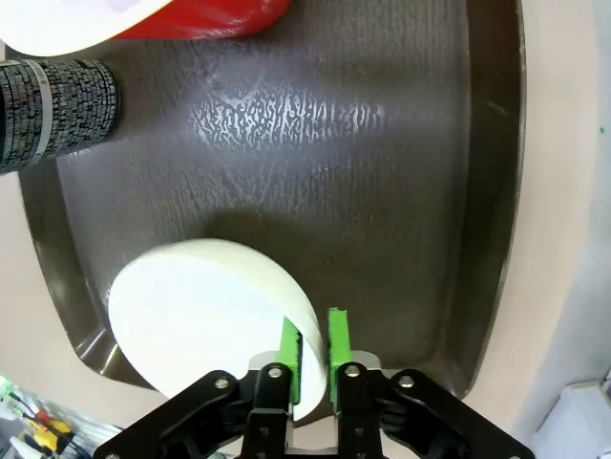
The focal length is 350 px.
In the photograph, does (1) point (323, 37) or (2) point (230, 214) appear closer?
(1) point (323, 37)

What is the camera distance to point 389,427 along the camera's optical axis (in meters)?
0.10

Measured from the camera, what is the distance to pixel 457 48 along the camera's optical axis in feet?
0.45

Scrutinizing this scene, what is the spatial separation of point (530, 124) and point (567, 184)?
4.2 centimetres

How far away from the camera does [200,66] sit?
164 mm

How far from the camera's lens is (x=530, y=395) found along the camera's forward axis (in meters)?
0.22

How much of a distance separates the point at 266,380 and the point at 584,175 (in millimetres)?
194

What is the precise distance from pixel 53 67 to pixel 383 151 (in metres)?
0.17

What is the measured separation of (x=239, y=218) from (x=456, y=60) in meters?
0.14

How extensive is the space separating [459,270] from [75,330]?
0.896 feet

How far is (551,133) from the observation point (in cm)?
14.3

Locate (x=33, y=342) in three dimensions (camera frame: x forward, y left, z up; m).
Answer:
(0.273, 0.273, -0.105)

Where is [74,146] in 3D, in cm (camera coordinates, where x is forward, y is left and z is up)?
(16.1, 12.5, 5.2)

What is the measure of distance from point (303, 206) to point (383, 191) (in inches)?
1.70

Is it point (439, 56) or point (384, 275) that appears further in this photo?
point (384, 275)

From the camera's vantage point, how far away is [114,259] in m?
0.22

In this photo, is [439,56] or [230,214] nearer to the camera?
[439,56]

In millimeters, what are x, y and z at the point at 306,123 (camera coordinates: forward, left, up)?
(168, -4, 58)

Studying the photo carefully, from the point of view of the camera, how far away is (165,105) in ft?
0.57

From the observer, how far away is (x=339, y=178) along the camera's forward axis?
0.18 metres

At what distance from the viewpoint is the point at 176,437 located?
0.08 metres
